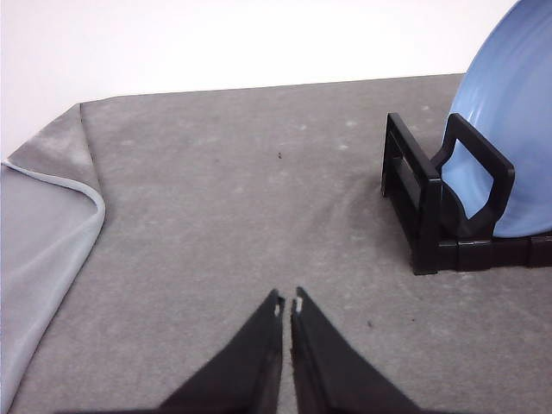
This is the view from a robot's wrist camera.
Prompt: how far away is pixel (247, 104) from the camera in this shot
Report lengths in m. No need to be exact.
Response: 0.63 m or so.

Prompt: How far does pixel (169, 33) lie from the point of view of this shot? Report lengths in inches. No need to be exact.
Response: I'd say 26 in.

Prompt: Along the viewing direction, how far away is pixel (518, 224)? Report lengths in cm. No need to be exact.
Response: About 27 cm.

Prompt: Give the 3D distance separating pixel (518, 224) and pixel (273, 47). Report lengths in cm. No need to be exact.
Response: It comes to 52 cm.

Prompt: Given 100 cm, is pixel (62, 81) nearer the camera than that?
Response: Yes.

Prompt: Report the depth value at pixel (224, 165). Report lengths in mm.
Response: It's about 458 mm away.

